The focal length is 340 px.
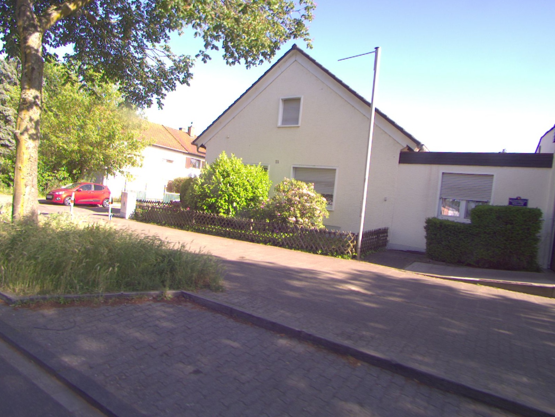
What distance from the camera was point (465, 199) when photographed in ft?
33.2

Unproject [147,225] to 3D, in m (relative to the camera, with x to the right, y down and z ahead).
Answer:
(-4.73, 0.59, 12.53)

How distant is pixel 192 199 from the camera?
1206cm

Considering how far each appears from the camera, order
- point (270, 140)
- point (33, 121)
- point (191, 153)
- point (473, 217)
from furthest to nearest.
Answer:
point (191, 153)
point (270, 140)
point (473, 217)
point (33, 121)

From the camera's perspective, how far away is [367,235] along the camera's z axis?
9374mm

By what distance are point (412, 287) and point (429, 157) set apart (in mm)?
5549

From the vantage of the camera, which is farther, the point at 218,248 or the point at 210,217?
the point at 210,217

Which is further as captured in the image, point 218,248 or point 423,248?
point 423,248

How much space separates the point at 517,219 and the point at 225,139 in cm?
1104

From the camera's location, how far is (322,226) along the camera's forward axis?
10814 mm

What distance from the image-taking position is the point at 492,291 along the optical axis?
21.9 feet

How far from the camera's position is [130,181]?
2893 cm

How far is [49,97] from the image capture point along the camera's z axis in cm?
2464

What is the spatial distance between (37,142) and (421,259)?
31.1 ft

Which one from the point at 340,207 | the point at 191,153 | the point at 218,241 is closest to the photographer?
the point at 218,241

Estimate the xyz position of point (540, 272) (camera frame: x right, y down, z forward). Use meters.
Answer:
(6.48, 1.53, 8.33)

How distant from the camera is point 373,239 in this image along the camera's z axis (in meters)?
9.85

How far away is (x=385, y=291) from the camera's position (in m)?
5.99

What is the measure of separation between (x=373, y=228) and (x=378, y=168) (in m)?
1.94

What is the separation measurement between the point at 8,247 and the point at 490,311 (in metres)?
7.26

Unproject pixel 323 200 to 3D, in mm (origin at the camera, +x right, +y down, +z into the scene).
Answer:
(1467, -250, 10856)

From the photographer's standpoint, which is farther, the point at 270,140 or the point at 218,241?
the point at 270,140

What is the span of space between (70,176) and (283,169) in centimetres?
1968
